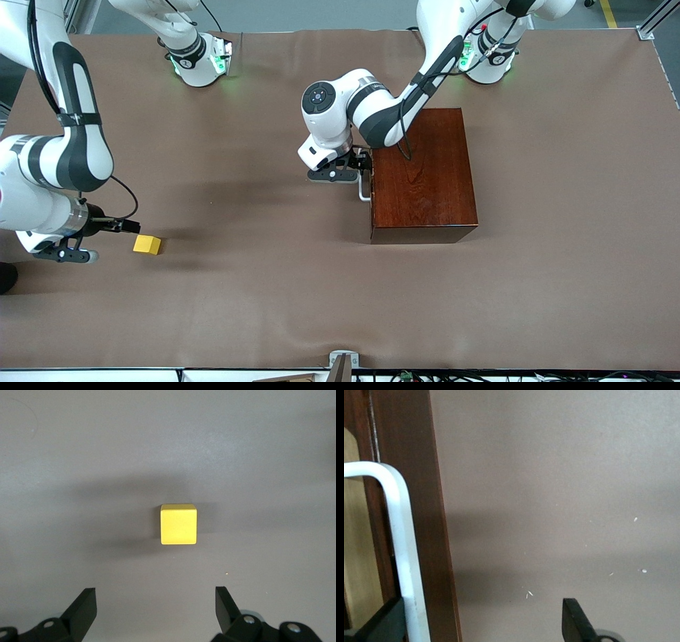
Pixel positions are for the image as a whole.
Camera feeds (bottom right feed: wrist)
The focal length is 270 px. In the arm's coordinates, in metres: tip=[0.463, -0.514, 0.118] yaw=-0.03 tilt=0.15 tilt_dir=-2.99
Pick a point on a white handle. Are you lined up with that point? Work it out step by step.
White handle: at (402, 551)
Where the gripper would land: (508, 555)
Gap right in the picture ≈ -0.036 m
Gap up in the picture ≈ 0.045 m
Picture right, in the arm's axes = (cos(yaw), sin(yaw)) = (cos(-0.03), sin(-0.03)) = (1.000, -0.030)
Picture up, in the arm's axes = (-sin(yaw), cos(yaw)) = (0.030, 1.000)
Move = gap right · picture right + gap up · picture up = -0.036 · (1.000, -0.030) + 0.045 · (0.030, 1.000) = (-0.035, 0.046) m
New position = tip + move = (0.463, -0.514) + (-0.035, 0.046) = (0.428, -0.468) m
Length of the move = √((-0.035)² + 0.046²) = 0.058 m
Lined up (within 0.02 m)? 0.058 ≥ 0.02, so no
